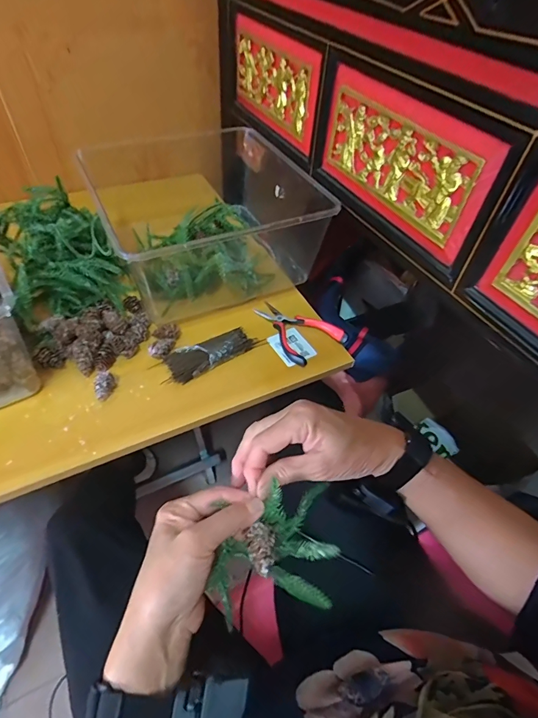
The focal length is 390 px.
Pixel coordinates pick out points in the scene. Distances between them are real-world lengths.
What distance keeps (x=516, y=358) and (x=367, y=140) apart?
0.294 m

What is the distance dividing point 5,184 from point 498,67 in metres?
0.773

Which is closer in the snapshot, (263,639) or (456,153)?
(456,153)

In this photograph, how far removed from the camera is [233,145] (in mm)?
760

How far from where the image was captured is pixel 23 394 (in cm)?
45.8

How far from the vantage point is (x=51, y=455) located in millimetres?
418

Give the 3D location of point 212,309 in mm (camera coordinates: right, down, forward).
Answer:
(-88, -76, 598)

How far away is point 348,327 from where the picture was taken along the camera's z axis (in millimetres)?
746

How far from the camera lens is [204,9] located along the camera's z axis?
0.644 metres

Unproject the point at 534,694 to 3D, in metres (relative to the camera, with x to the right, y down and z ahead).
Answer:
(0.194, 0.244, 0.281)

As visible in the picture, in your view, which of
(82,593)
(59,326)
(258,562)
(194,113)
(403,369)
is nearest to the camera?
(258,562)

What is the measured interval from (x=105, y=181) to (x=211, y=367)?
0.523m

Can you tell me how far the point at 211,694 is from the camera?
0.235m

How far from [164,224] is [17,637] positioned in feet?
2.670

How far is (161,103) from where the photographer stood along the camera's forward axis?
0.735 metres

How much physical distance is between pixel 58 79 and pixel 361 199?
54.7 cm

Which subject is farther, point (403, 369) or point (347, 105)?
point (403, 369)

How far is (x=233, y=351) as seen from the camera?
1.687 feet

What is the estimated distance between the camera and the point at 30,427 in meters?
0.436

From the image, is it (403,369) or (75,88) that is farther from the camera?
(403,369)

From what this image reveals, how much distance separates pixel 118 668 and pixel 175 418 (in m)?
0.253

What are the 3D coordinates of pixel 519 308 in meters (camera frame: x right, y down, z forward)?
(0.230, -0.047, 0.353)

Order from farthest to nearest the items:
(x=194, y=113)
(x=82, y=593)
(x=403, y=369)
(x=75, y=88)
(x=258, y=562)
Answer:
(x=403, y=369)
(x=194, y=113)
(x=75, y=88)
(x=82, y=593)
(x=258, y=562)
